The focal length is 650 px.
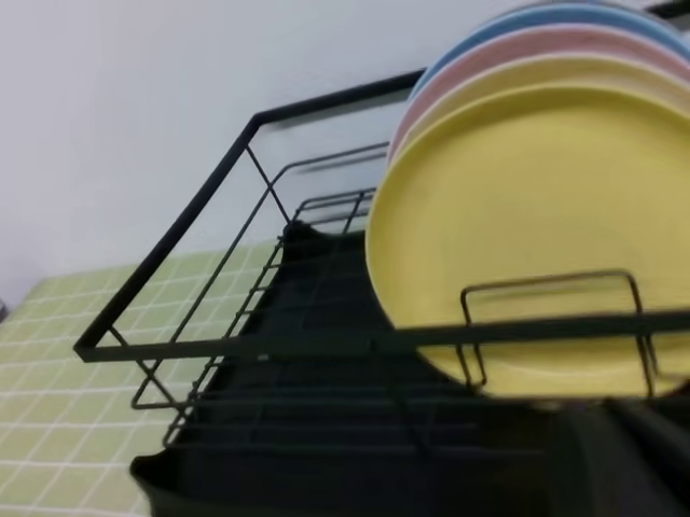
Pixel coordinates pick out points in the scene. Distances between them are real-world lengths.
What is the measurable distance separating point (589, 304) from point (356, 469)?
17.8 centimetres

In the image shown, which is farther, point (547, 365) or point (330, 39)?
point (330, 39)

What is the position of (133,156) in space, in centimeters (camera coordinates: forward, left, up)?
(68.9, 20.9, 12.7)

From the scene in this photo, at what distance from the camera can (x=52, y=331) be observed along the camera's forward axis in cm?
70.8

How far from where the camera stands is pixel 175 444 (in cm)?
49.3

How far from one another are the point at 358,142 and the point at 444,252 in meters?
0.265

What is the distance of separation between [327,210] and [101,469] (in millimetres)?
315

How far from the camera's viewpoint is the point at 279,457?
0.455 meters

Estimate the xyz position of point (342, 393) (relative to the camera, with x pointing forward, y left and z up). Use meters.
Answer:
(0.481, -0.007, -0.085)

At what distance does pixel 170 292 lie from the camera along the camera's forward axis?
69.2 centimetres

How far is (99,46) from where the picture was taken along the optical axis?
23.94 inches

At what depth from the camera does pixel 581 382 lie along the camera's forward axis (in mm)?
355

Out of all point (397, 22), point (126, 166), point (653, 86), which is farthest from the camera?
point (126, 166)

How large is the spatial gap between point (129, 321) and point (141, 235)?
0.136 metres

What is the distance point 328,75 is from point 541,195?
28.7 cm

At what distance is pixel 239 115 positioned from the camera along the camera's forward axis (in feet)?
2.009

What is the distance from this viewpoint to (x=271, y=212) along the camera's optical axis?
27.28 inches

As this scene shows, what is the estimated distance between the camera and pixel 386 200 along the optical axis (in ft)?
1.127

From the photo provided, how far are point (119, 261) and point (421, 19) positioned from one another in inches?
19.04

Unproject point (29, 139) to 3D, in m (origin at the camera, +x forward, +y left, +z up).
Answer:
(0.716, 0.328, 0.150)

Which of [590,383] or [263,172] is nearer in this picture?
[590,383]

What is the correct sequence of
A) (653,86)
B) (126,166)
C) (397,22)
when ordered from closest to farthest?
(653,86), (397,22), (126,166)

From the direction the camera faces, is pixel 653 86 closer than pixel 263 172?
Yes
